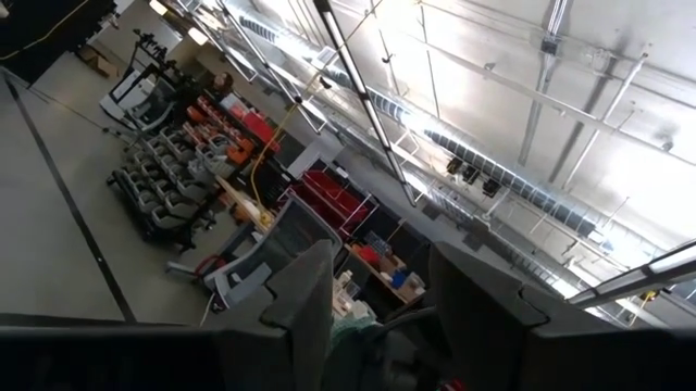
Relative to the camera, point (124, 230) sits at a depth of 266.0 cm.
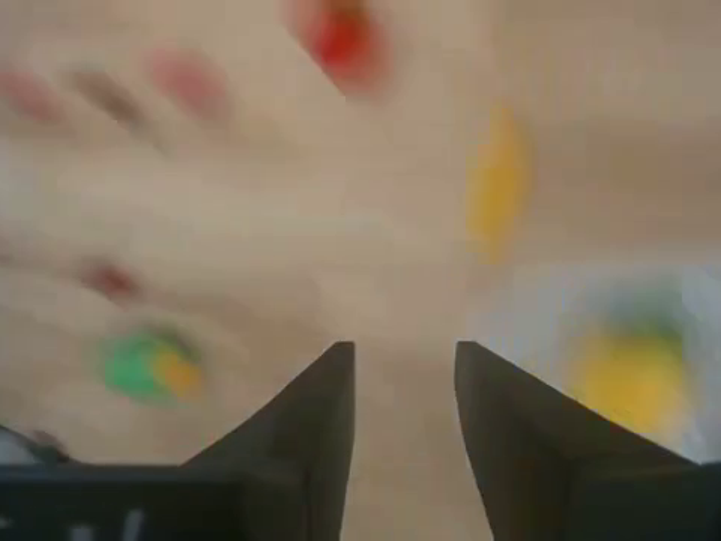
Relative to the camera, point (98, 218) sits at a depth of 42.2 cm.
